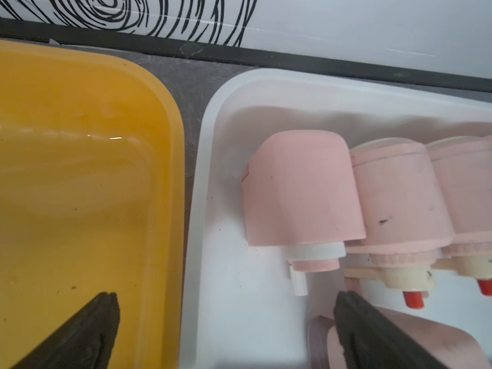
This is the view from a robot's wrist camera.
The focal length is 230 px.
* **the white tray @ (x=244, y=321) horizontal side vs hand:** Right
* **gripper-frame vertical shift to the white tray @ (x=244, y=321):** 87 millimetres down
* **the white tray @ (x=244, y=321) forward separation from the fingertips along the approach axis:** 45 millimetres
